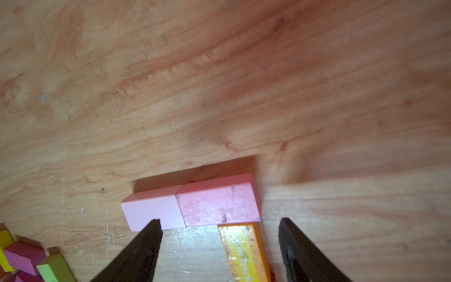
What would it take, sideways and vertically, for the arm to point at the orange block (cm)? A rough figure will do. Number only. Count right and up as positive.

(2, -4)

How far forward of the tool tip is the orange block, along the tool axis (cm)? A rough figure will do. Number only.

1

